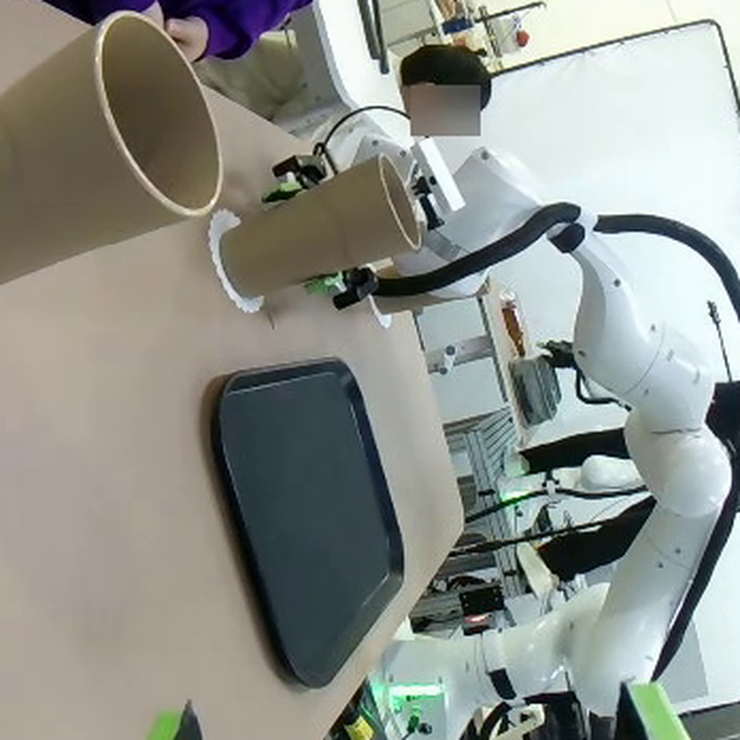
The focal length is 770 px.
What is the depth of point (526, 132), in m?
3.26
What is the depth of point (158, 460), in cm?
48.1
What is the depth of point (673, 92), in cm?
315.0
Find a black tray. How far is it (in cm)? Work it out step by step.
Pixel: (296, 453)
Endpoints: (272, 368), (352, 650)
Apparent size = √((352 - 272)² + (650 - 368)²) = 293 px
Actual size ≈ 26.4 cm
Depth = focal length × actual size / apparent size = 770 × 26.4 / 293 = 69.4 cm
